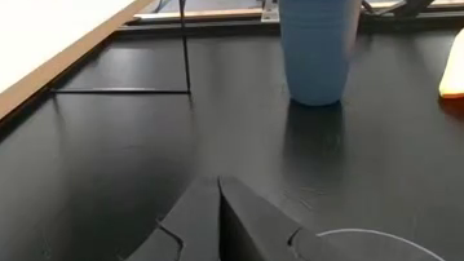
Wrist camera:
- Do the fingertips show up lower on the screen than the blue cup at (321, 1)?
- Yes.
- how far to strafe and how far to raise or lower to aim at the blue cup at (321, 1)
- 0.122 m to the right, 0.029 m up.
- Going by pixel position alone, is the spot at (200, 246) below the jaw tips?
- Yes.
